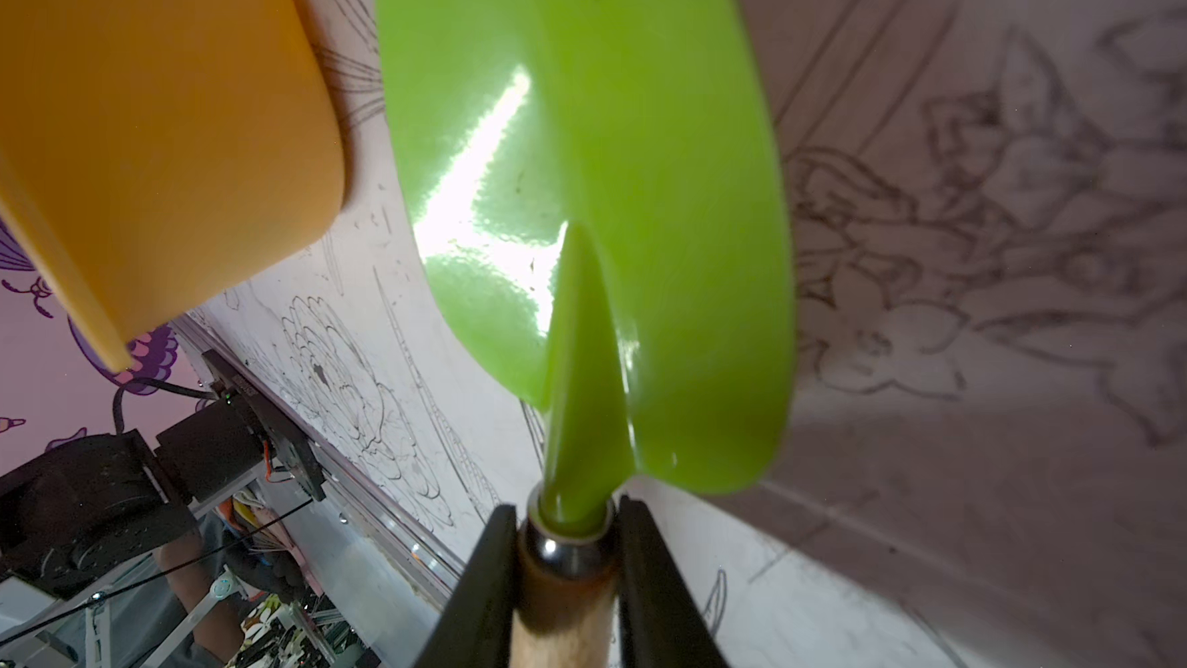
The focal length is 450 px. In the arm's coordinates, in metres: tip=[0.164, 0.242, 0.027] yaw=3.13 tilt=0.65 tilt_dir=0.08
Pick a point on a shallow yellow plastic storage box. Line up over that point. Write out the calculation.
Shallow yellow plastic storage box: at (136, 118)
Going straight down, the gripper lands at: (626, 458)
Offset right in the image ~ -0.087 m
Offset up in the image ~ 0.072 m
Image right, in the arm's axes = (cos(yaw), sin(yaw)) = (cos(3.13), sin(3.13)) = (-1.000, 0.012)
Image up, in the arm's axes = (-sin(yaw), cos(yaw)) = (-0.012, -1.000)
Move = offset right * image right + offset up * image up = -0.087 * (-1.000, 0.012) + 0.072 * (-0.012, -1.000) = (0.086, -0.073) m
Target = tip + move = (0.164, 0.242) + (0.086, -0.073) = (0.250, 0.169) m
Length of the move = sqrt(0.086**2 + (-0.073)**2) = 0.113 m
Already lined up (within 0.02 m)? 0.113 >= 0.02, so no
